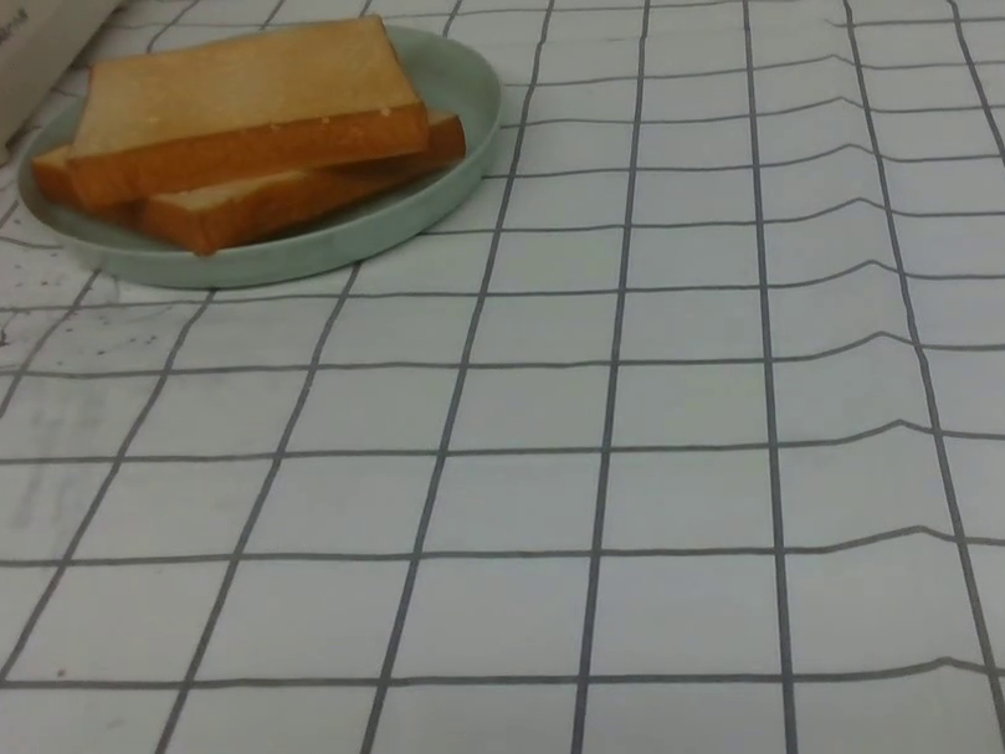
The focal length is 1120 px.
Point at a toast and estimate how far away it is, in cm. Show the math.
Location: (285, 101)
Edge pixels: (73, 139), (409, 80)
Size in the image = sqrt((409 - 73)**2 + (139 - 80)**2) = 341 px
True size ~ 11.4 cm
Distance from the camera = focal length * true size / size in the image = 1120 * 11.4 / 341 = 37.4 cm
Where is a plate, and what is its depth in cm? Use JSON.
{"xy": [357, 234], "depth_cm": 38.6}
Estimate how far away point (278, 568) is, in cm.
29.7
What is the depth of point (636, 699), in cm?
25.9
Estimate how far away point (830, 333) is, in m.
0.35
